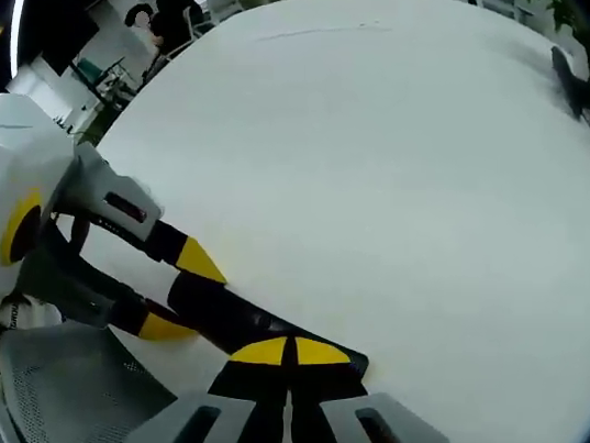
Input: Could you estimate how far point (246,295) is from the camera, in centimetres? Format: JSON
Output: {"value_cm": 15.8}
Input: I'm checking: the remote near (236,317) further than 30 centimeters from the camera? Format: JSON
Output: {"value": false}
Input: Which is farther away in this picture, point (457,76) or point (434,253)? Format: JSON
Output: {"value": "point (457,76)"}
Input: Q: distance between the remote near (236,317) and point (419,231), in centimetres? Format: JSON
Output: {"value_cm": 13.4}
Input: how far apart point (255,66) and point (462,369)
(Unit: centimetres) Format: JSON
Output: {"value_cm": 44.4}
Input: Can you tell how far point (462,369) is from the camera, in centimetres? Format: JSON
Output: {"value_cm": 9.3}
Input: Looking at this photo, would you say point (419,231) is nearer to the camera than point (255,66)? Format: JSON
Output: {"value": true}
